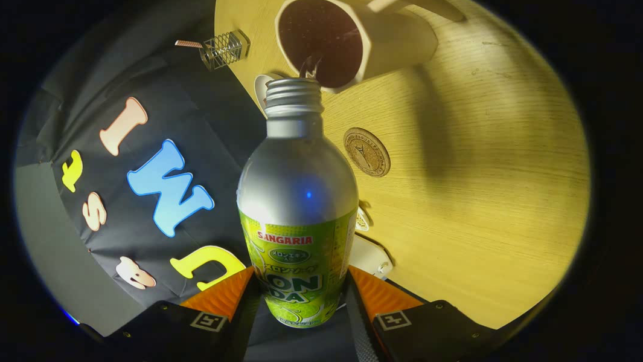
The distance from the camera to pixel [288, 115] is 8.5 cm.
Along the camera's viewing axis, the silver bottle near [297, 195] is 7.9 cm out.
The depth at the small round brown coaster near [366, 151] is 33.0 cm.
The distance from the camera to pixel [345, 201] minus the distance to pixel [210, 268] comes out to -56.9 cm.
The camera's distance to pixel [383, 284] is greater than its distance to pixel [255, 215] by 2.4 cm.
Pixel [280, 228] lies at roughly 8.1 cm from the camera.
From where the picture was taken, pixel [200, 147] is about 62.9 cm away.
